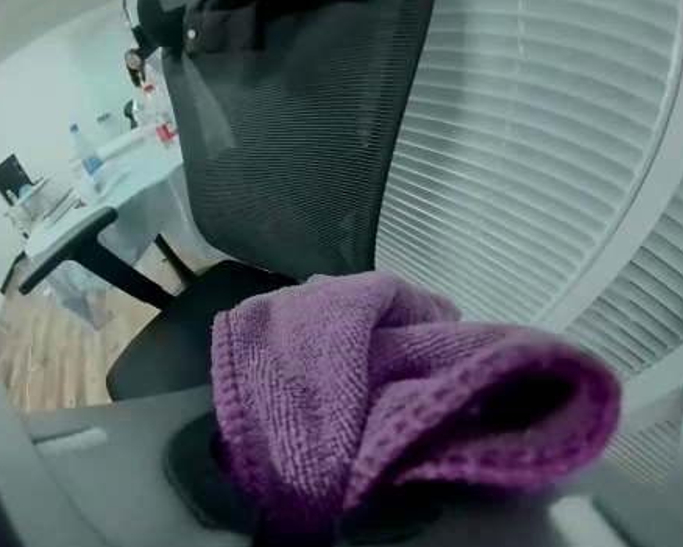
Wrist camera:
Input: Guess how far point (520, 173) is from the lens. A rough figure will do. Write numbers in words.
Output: twenty-three centimetres
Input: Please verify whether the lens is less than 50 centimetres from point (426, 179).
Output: yes
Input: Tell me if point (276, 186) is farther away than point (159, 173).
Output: no
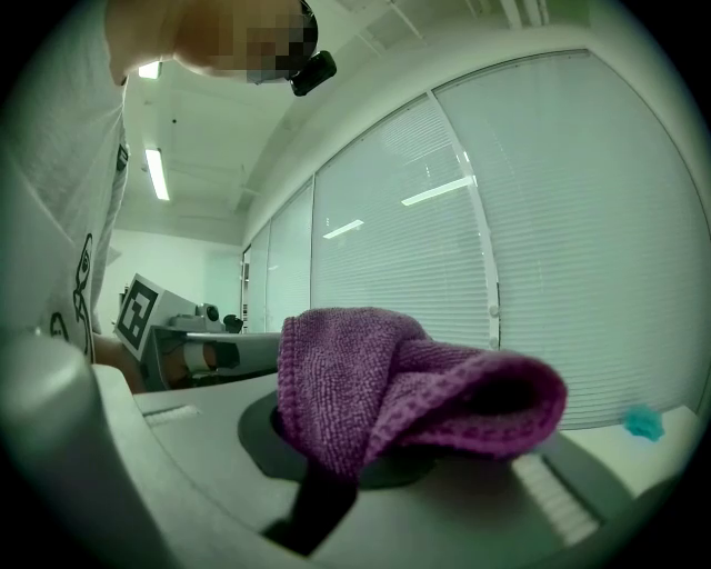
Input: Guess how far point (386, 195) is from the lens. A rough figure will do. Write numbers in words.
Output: eighty-four centimetres
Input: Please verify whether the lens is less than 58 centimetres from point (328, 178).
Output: no
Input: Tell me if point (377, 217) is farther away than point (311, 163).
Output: no
